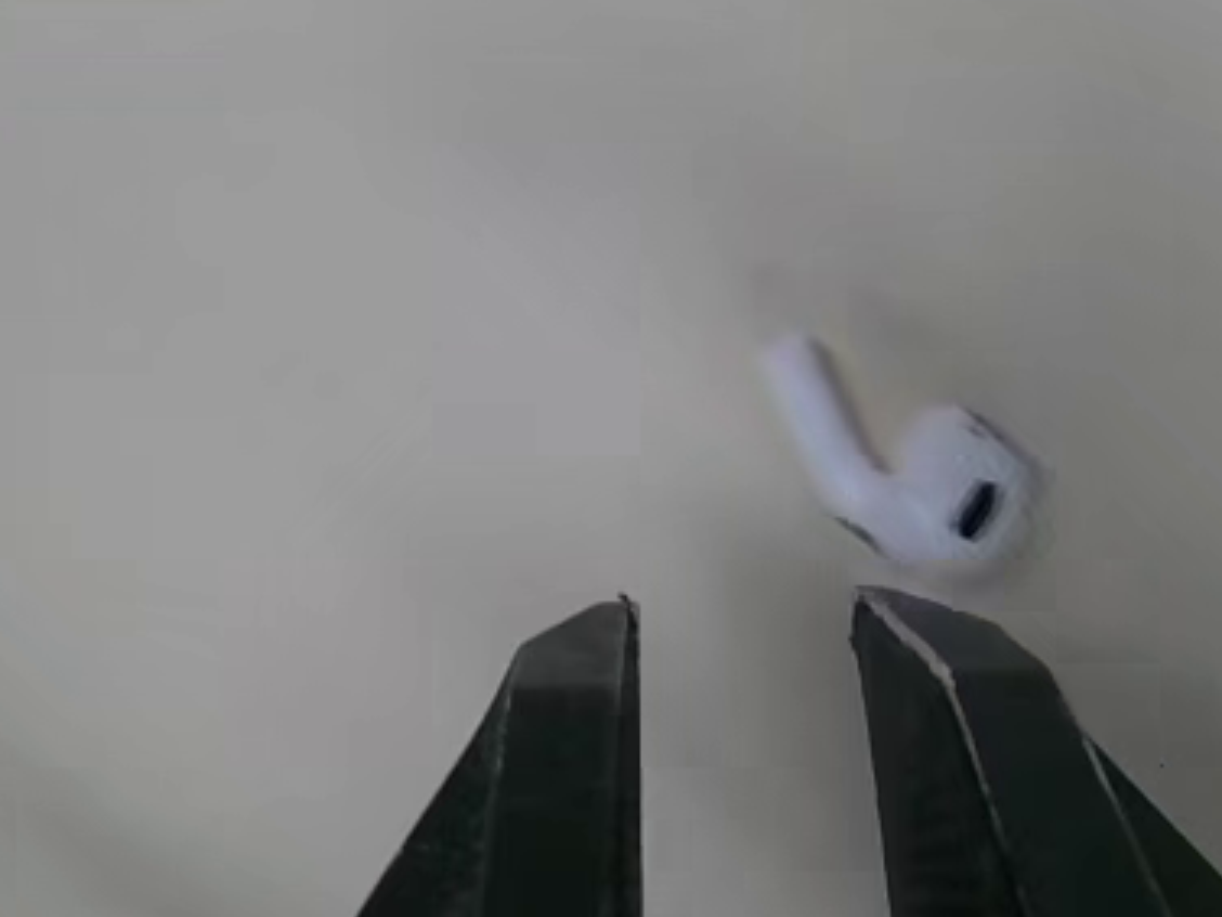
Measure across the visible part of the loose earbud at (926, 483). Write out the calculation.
Real size: about 2.5 cm
Opposite edges: (782, 417), (1027, 530)
Apparent size = sqrt((1027 - 782)^2 + (530 - 417)^2) = 270 px
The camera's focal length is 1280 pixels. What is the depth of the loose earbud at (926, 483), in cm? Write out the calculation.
Distance = focal length * real size / apparent size = 1280 * 2.5 / 270 = 11.9 cm
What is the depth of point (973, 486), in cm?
11.9
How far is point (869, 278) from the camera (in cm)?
12.1
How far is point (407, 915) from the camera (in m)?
0.066
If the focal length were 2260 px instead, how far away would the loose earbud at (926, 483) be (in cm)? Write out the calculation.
Distance = focal length * real size / apparent size = 2260 * 2.5 / 270 = 20.9 cm
